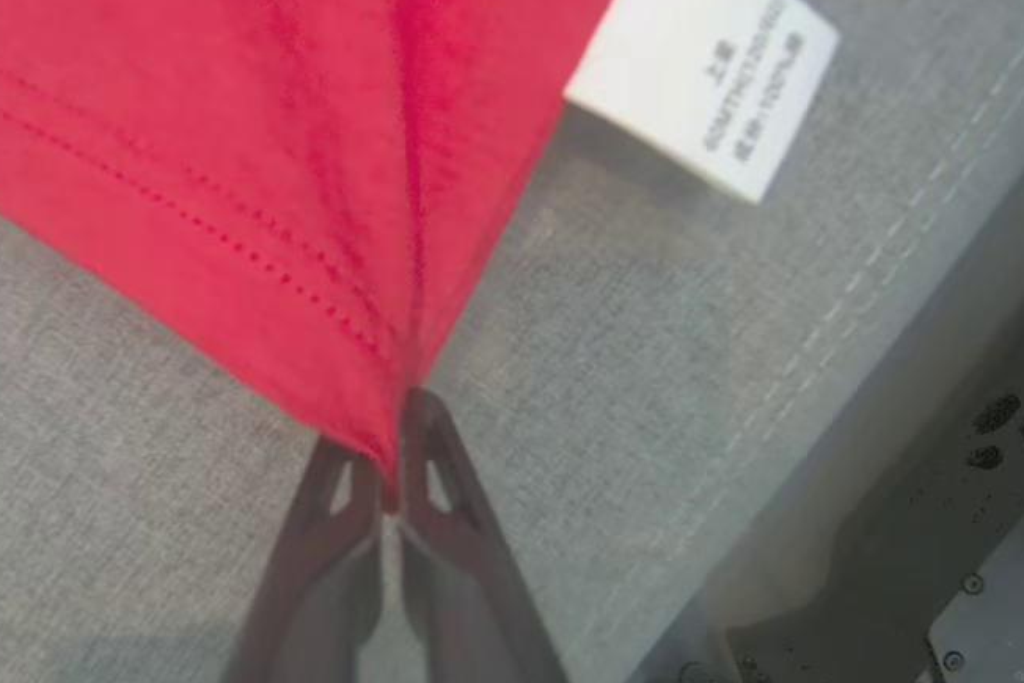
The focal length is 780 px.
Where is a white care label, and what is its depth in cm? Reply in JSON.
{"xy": [702, 54], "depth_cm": 10.1}
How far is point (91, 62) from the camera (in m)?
0.122
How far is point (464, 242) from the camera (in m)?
0.114
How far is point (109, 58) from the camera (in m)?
0.121
